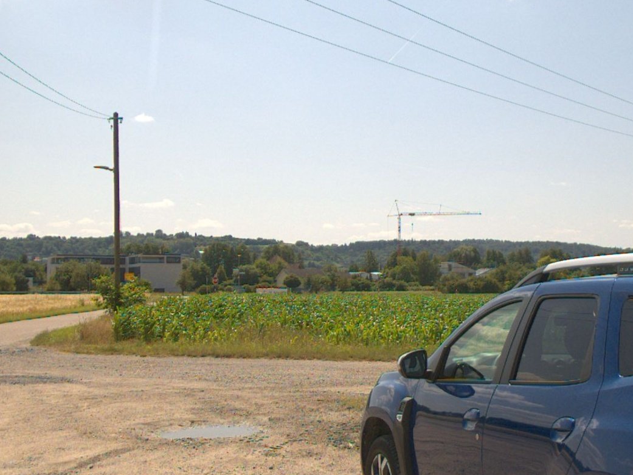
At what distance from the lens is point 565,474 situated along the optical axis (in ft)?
13.3

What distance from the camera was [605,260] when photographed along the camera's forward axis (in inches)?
176

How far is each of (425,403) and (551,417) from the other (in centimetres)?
141

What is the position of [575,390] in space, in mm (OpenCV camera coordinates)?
(1109, 627, 4139)

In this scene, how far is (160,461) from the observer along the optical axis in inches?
355

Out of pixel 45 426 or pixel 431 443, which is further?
pixel 45 426

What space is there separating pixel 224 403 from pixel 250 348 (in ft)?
25.4

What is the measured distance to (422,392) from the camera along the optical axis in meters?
5.82

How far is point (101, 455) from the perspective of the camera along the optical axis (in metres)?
9.29

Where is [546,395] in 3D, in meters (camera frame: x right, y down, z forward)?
(1.02, 0.67, 4.29)

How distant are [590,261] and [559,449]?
891 millimetres

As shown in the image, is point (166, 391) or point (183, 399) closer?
point (183, 399)

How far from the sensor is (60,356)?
22.0 meters

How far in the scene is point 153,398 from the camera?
13.8 meters

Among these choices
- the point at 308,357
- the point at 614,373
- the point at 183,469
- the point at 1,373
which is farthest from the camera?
the point at 308,357

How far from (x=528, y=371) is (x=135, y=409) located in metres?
8.81

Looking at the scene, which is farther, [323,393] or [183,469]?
[323,393]

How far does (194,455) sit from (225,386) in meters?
6.25

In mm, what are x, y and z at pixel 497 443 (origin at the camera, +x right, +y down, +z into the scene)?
(870, 940, 4652)

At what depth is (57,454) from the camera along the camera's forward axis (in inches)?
370

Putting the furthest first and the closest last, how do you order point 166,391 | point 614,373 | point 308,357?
point 308,357 → point 166,391 → point 614,373

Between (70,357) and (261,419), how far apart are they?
10.2 meters

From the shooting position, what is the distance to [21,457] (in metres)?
9.32
